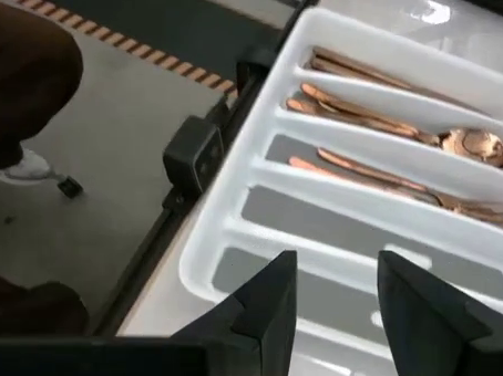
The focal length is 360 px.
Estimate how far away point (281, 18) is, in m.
1.713
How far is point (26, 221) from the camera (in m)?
1.066
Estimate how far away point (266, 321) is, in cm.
6.3
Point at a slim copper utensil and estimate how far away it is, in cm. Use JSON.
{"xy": [331, 62], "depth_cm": 37.5}
